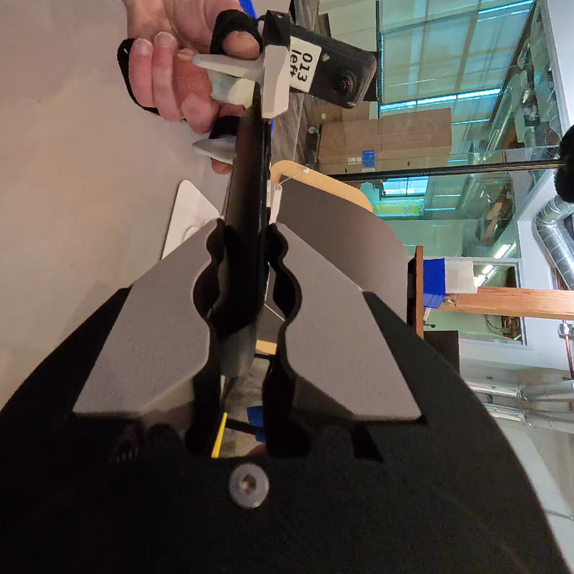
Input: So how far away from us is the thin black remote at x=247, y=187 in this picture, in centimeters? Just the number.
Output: 15.0
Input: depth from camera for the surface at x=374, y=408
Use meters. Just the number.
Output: 0.070
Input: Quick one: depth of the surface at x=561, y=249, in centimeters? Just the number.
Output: 349.2
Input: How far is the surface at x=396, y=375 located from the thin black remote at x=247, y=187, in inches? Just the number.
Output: 4.2
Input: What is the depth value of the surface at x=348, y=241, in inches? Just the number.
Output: 24.8
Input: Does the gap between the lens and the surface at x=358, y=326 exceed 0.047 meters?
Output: yes
